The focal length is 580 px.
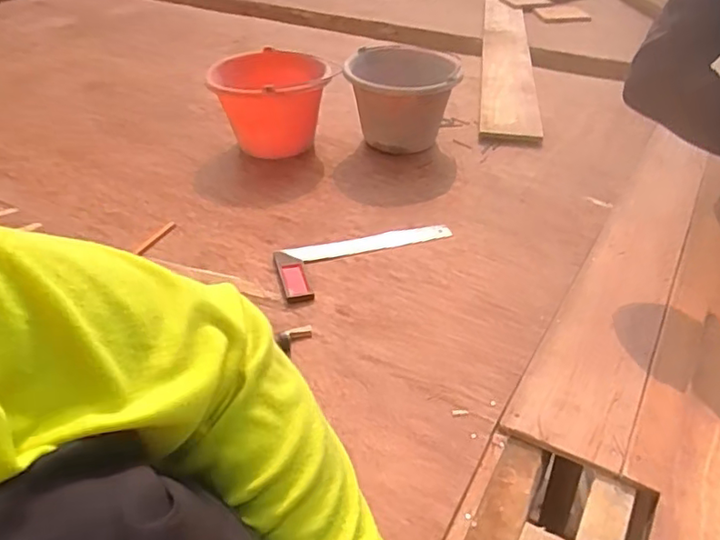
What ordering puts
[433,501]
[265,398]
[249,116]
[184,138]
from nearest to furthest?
1. [265,398]
2. [433,501]
3. [249,116]
4. [184,138]

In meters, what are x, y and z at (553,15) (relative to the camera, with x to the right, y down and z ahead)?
(0.802, -1.059, 2.340)

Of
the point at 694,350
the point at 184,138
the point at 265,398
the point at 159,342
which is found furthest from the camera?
the point at 184,138

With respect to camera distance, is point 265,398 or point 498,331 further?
point 498,331

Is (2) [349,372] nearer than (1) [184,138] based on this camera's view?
Yes

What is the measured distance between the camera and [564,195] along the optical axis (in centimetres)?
113.6

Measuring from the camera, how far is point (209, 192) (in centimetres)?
116.2

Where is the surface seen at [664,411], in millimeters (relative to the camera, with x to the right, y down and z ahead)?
(372, 173, 679)

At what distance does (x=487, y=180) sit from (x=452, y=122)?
298 mm

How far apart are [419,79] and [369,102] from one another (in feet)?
0.410

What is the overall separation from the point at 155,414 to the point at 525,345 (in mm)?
663

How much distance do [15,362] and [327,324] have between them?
66.3 centimetres

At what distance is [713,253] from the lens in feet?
3.043

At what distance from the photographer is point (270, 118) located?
3.913 ft

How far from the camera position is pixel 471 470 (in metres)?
0.650

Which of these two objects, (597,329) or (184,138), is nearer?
(597,329)

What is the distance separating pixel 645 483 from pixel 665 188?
72.7cm

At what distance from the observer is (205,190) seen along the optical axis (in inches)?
46.20

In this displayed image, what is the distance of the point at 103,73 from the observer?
5.653 ft

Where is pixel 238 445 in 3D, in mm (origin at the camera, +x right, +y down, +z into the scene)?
(-51, 74, 249)

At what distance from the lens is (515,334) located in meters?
0.811

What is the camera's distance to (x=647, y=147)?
4.197 ft

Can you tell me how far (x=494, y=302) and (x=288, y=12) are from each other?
1.800 meters
